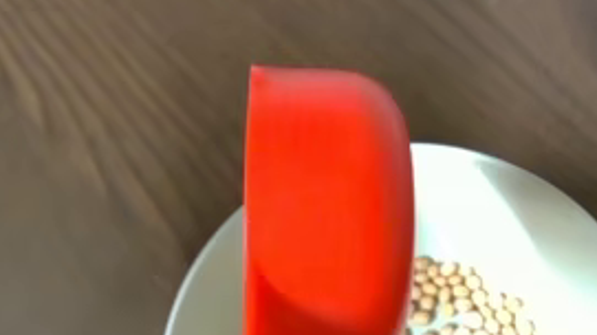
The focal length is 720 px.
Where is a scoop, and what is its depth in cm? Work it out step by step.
Position in the image: (327, 252)
Opposite edges: (245, 280), (408, 283)
Size in the image = sqrt((408 - 245)^2 + (283 - 280)^2) = 163 px
True size: about 2.6 cm
Distance = focal length * true size / size in the image = 720 * 2.6 / 163 = 11.5 cm
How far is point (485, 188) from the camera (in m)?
0.260
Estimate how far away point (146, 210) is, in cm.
40.8
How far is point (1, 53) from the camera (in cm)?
48.0
